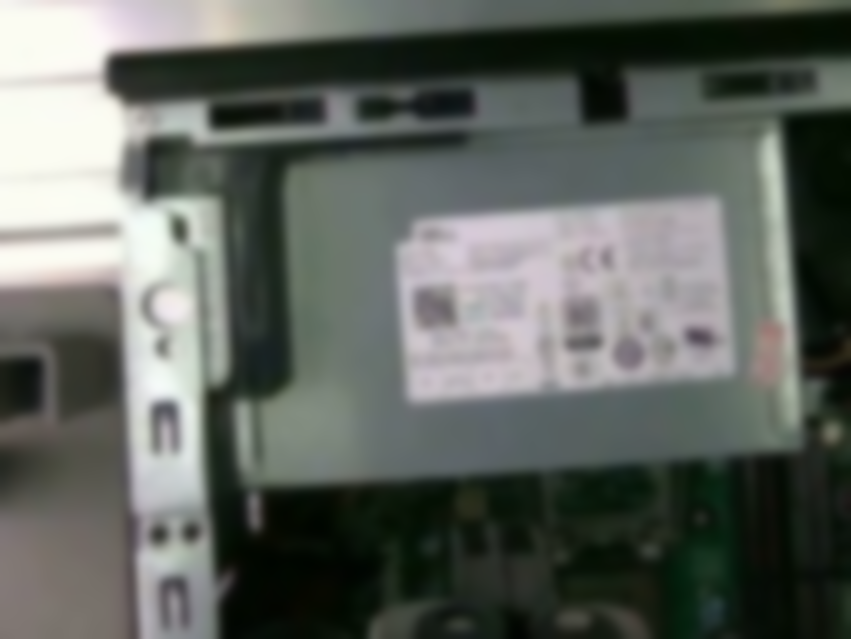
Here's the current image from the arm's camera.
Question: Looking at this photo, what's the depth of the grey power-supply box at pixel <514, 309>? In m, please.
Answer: 0.215 metres.

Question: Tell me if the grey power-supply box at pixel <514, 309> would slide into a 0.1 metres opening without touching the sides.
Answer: Yes.

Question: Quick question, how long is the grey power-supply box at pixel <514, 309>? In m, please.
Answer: 0.117 metres.

